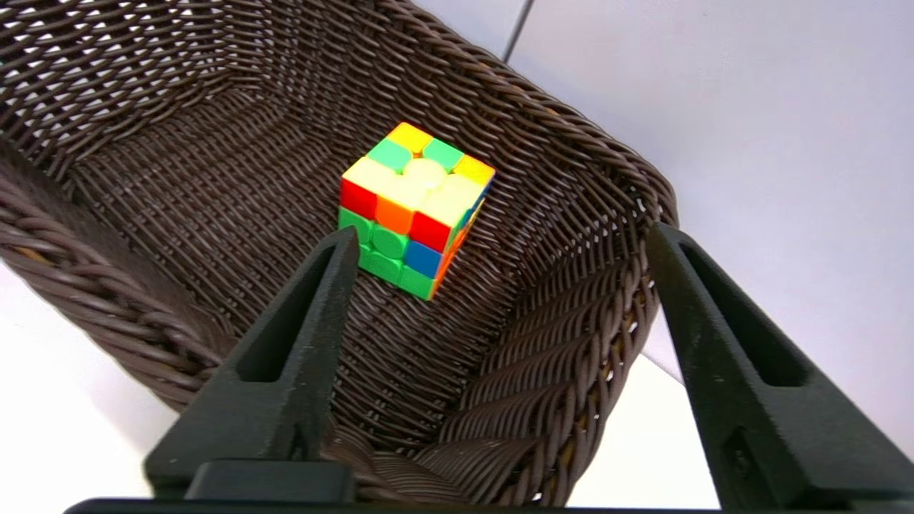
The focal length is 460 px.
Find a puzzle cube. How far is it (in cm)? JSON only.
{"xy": [414, 186], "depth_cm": 20.9}
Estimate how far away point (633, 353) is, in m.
0.154
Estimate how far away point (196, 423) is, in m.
0.065
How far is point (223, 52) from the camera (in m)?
0.275
